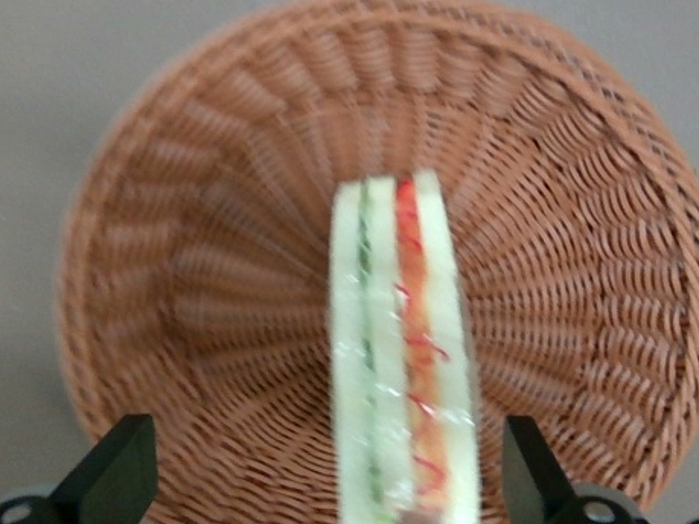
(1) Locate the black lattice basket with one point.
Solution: Not in frame
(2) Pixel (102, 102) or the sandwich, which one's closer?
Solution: sandwich
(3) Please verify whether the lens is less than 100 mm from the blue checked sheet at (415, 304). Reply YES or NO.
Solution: Blue checked sheet not found
